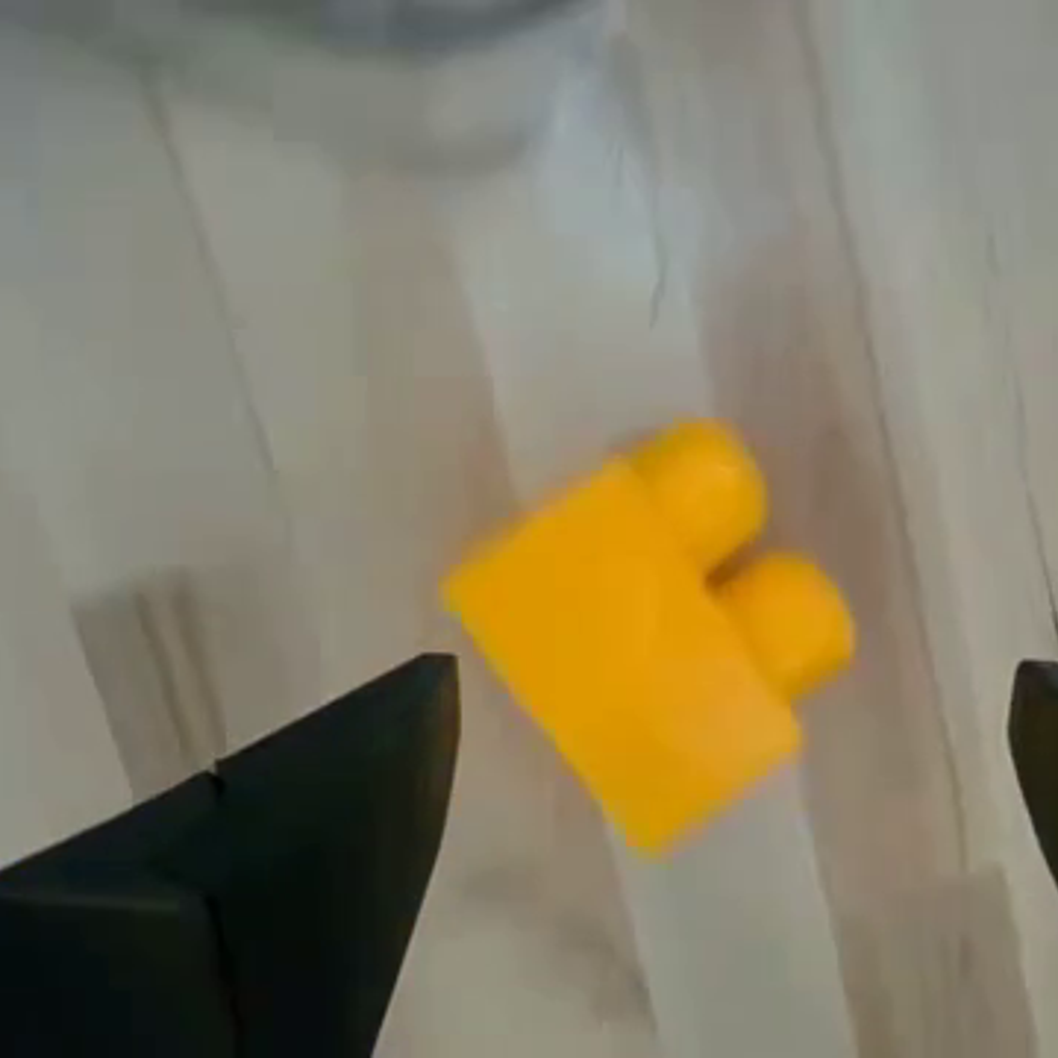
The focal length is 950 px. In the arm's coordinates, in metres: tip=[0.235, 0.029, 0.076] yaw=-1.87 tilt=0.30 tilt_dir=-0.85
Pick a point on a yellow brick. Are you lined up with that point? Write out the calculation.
Yellow brick: pixel (645, 653)
Going straight down, the gripper lands at: (657, 607)
Gap right in the image ≈ -0.002 m
Gap up in the image ≈ -0.008 m
Image right, in the arm's axes = (cos(yaw), sin(yaw)) = (cos(-1.87), sin(-1.87)) = (-0.295, -0.956)
Image up, in the arm's axes = (-sin(yaw), cos(yaw)) = (0.956, -0.295)
Move = gap right × image right + gap up × image up = -0.002 × (-0.295, -0.956) + (-0.008) × (0.956, -0.295) = (-0.007, 0.004) m
Target = tip + move = (0.235, 0.029) + (-0.007, 0.004) = (0.228, 0.033) m
Distance to move = √((-0.007)² + 0.004²) = 0.008 m
Lined up (within 0.02 m)? 0.008 < 0.02, so yes
